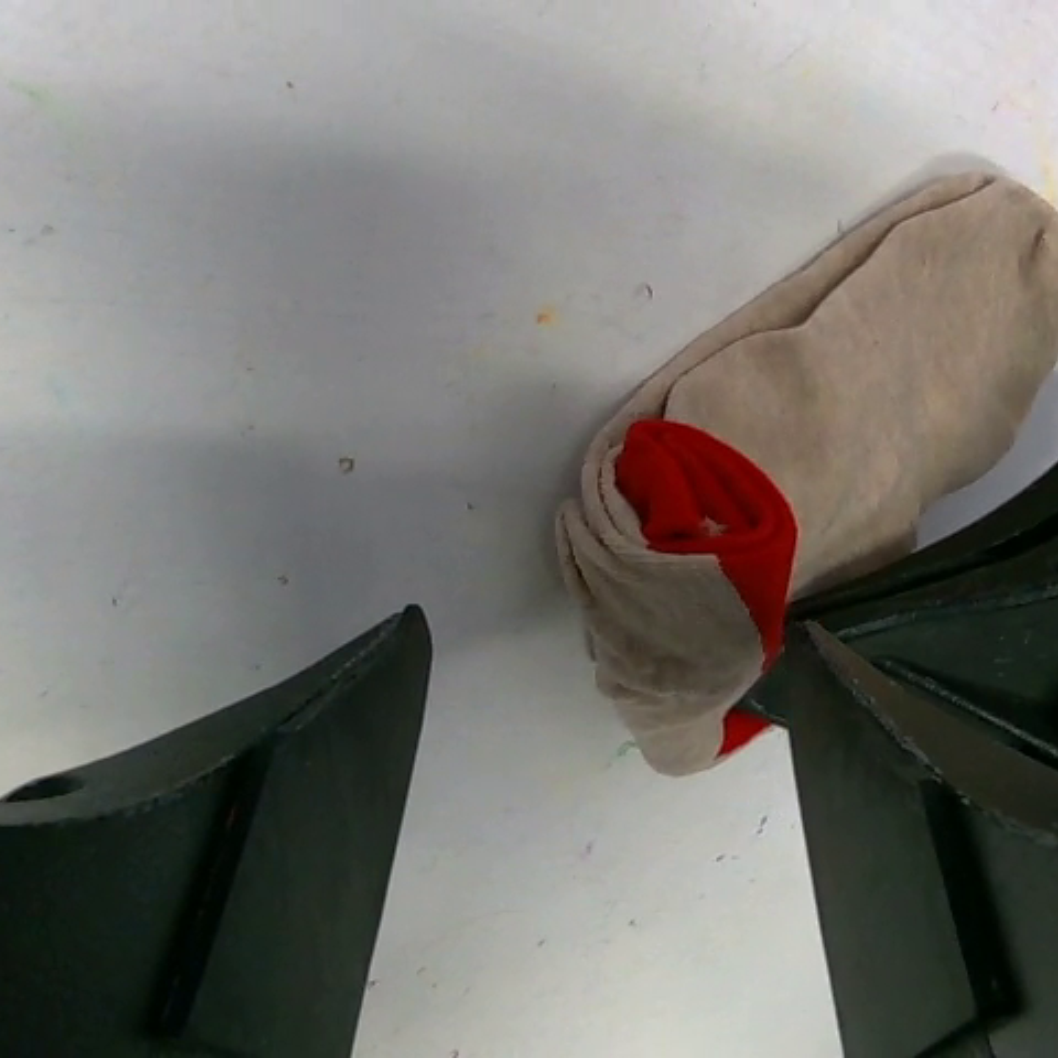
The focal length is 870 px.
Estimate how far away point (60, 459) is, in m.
0.124
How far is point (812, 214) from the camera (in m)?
0.180
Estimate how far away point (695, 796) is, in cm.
23.5
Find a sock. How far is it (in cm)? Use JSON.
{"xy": [739, 527], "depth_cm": 16.4}
